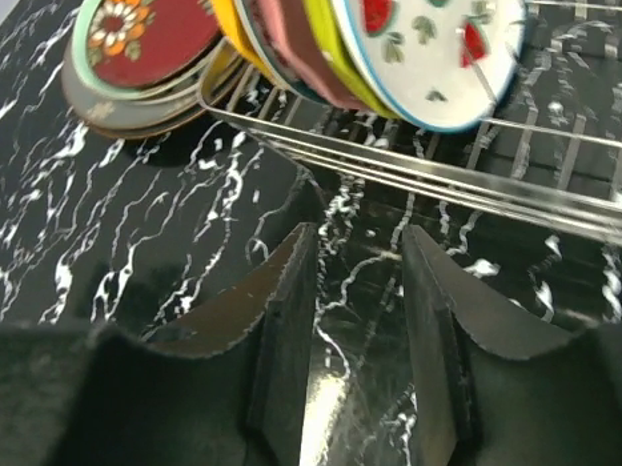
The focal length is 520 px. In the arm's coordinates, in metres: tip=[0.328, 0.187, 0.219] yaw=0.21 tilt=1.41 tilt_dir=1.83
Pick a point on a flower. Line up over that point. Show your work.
Flower: at (117, 23)
Going straight down, the gripper lands at: (458, 363)
Offset right in the image ≈ -0.281 m
Offset up in the image ≈ 0.309 m
Image right, in the arm's axes = (cos(yaw), sin(yaw)) = (cos(0.21), sin(0.21)) = (0.978, 0.208)
Image up, in the arm's axes = (-sin(yaw), cos(yaw)) = (-0.208, 0.978)
Move = offset right * image right + offset up * image up = -0.281 * (0.978, 0.208) + 0.309 * (-0.208, 0.978) = (-0.339, 0.244) m
New position = tip + move = (0.328, 0.187) + (-0.339, 0.244) = (-0.011, 0.431) m
Length of the move = sqrt((-0.339)^2 + 0.244^2) = 0.418 m
Lined up already (within 0.02 m)? 0.418 >= 0.02, so no
